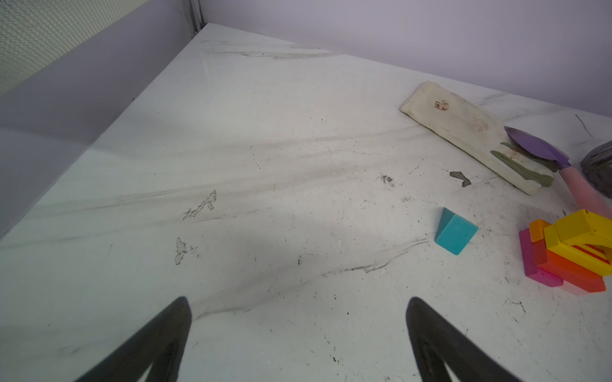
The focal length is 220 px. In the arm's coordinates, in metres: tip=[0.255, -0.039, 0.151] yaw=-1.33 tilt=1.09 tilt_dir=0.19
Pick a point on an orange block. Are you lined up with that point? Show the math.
Orange block: at (536, 226)
Going straight down, the gripper lands at: (283, 335)
Offset right in the image: about 0.316 m
Offset up in the image: about 0.107 m
Image right, in the arm's axes = (cos(yaw), sin(yaw)) = (cos(-1.33), sin(-1.33)) = (0.238, -0.971)
Image up, in the arm's axes = (-sin(yaw), cos(yaw)) = (0.971, 0.238)
Move = offset right * image right + offset up * image up = 0.316 * (0.238, -0.971) + 0.107 * (0.971, 0.238) = (0.179, -0.281) m
Goal = tip + move = (0.255, -0.039) + (0.179, -0.281) = (0.434, -0.320) m
Distance to move = sqrt(0.179^2 + (-0.281)^2) = 0.333 m
Lined up (within 0.02 m)? 0.333 >= 0.02, so no
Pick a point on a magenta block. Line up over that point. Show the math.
Magenta block: at (536, 273)
Going straight down, the gripper lands at: (283, 335)
Offset right in the image: about 0.294 m
Offset up in the image: about 0.056 m
Image right, in the arm's axes = (cos(yaw), sin(yaw)) = (cos(-1.33), sin(-1.33)) = (0.238, -0.971)
Image up, in the arm's axes = (-sin(yaw), cos(yaw)) = (0.971, 0.238)
Move = offset right * image right + offset up * image up = 0.294 * (0.238, -0.971) + 0.056 * (0.971, 0.238) = (0.124, -0.272) m
Goal = tip + move = (0.255, -0.039) + (0.124, -0.272) = (0.379, -0.311) m
Distance to move = sqrt(0.124^2 + (-0.272)^2) = 0.299 m
Lined up before the move (within 0.02 m)? 0.299 >= 0.02, so no
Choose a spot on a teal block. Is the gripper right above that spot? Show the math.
Teal block: at (457, 231)
Going straight down, the gripper lands at: (283, 335)
Offset right in the image: about 0.207 m
Offset up in the image: about 0.097 m
Image right, in the arm's axes = (cos(yaw), sin(yaw)) = (cos(-1.33), sin(-1.33)) = (0.238, -0.971)
Image up, in the arm's axes = (-sin(yaw), cos(yaw)) = (0.971, 0.238)
Move = offset right * image right + offset up * image up = 0.207 * (0.238, -0.971) + 0.097 * (0.971, 0.238) = (0.143, -0.178) m
Goal = tip + move = (0.255, -0.039) + (0.143, -0.178) = (0.398, -0.217) m
Distance to move = sqrt(0.143^2 + (-0.178)^2) = 0.228 m
Lined up (within 0.02 m)? 0.228 >= 0.02, so no
